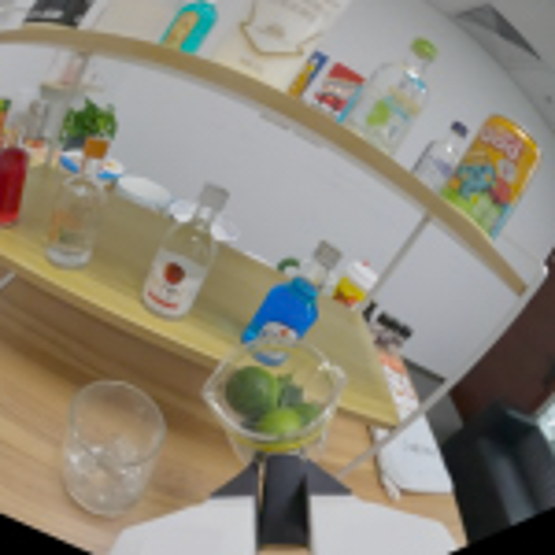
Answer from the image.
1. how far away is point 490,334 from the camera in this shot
~21 centimeters.
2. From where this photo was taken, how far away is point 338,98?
~169 centimeters.
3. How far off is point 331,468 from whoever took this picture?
~38 centimeters.
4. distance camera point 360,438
~46 centimeters.
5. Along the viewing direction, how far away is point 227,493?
~9 centimeters.
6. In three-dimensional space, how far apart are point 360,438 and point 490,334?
~33 centimeters.
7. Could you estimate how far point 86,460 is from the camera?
~14 centimeters.
